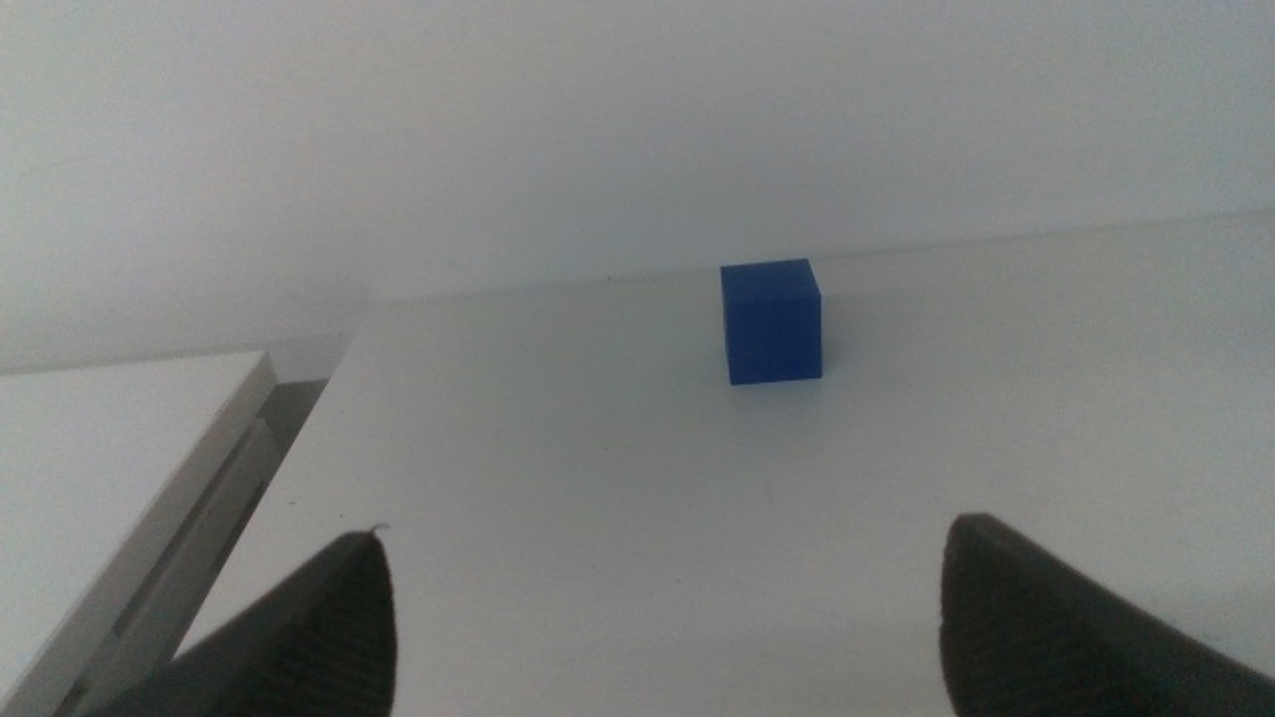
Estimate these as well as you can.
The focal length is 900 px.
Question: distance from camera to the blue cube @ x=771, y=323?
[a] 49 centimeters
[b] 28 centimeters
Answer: [a] 49 centimeters

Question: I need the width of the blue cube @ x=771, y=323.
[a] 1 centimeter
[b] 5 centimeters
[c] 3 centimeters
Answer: [b] 5 centimeters

